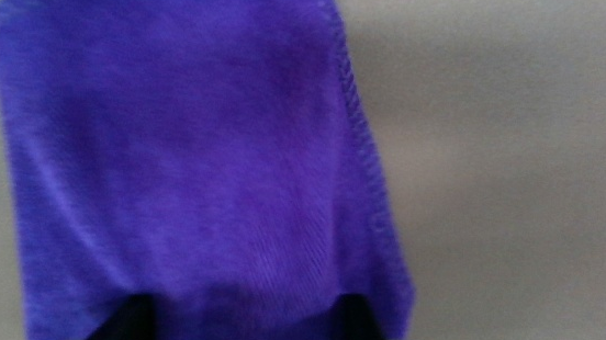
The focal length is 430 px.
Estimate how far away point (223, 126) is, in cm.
12.6
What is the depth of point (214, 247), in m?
0.13
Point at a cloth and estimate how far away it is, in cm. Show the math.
Location: (195, 166)
Edges: (13, 183), (371, 138)
Apparent size = sqrt((371 - 13)^2 + (183 - 138)^2) = 361 px
Real size: about 11.1 cm
Depth = focal length * real size / apparent size = 430 * 11.1 / 361 = 13.2 cm
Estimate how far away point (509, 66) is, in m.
0.12
